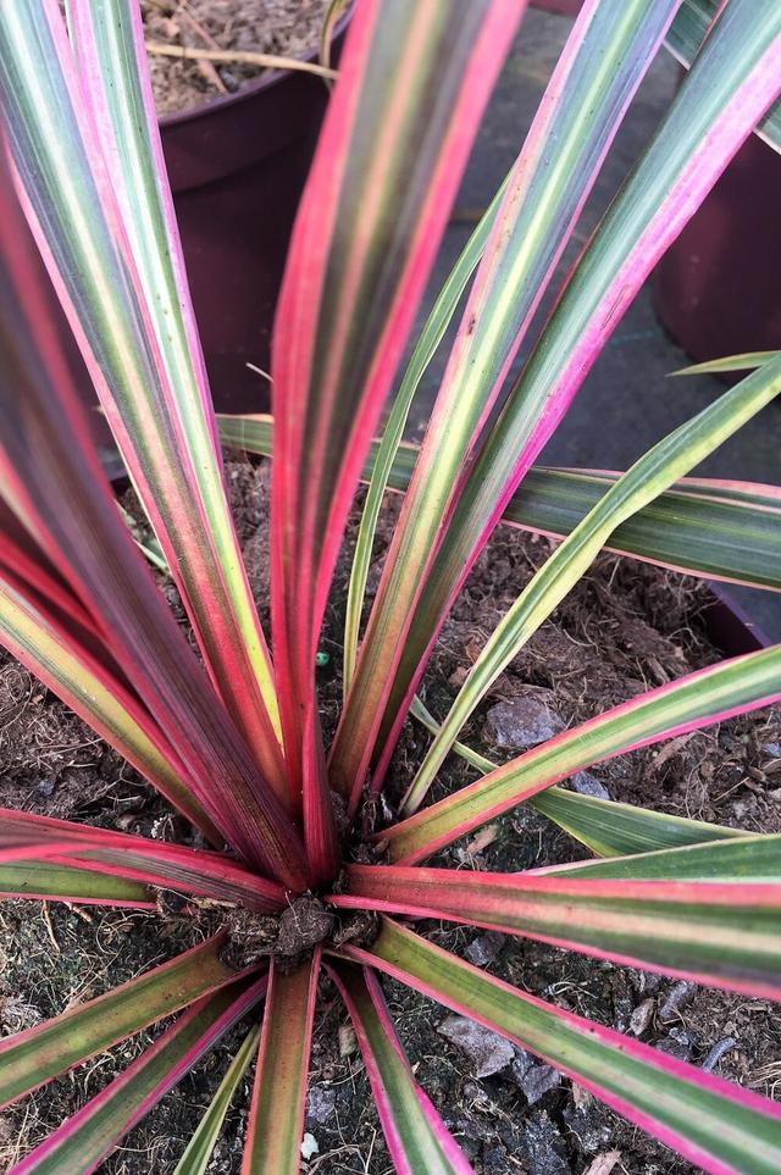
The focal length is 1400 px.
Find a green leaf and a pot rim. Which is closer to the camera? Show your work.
Green leaf: pixel (398, 421), depth: about 44.3 cm
Pot rim: pixel (250, 87), depth: about 60.6 cm
Depths: 44.3 < 60.6
Closer to the camera: green leaf
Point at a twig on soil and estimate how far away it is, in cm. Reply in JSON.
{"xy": [239, 57], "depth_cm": 60.6}
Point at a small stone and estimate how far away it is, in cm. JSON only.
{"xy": [478, 1045], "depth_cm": 43.0}
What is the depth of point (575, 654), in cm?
49.2
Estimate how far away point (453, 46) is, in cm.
29.2
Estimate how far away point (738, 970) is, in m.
0.33
